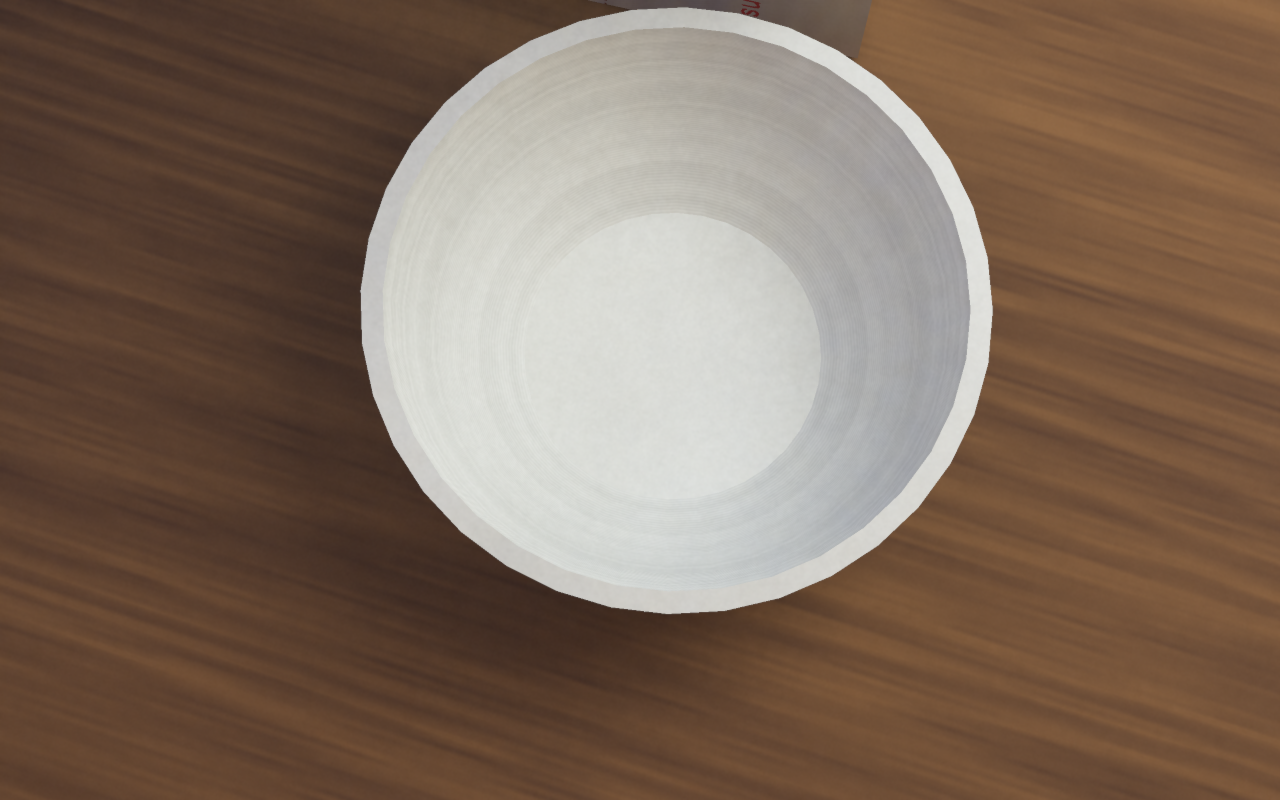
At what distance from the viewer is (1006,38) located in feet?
1.162

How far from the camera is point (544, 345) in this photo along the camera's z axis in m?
0.338

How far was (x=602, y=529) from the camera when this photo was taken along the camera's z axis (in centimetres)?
32.4

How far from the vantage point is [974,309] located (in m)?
0.311

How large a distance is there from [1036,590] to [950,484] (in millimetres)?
20

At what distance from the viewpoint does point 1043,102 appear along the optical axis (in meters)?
0.352

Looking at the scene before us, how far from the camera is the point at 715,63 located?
32.7 centimetres

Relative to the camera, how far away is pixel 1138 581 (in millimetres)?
333

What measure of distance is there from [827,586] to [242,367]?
9.3 cm

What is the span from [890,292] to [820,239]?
15 millimetres

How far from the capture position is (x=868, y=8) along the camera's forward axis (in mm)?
334

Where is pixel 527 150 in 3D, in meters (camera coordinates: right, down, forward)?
(-0.016, -0.036, 0.331)

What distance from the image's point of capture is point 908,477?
30.7 centimetres

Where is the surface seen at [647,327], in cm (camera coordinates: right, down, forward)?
(0.1, -1.1, 33.8)

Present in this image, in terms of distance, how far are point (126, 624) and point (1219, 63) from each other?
0.610 feet

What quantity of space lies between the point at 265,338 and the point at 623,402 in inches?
2.16

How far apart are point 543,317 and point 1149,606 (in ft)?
0.322

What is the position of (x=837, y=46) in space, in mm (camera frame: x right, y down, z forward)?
(30, -54, 350)
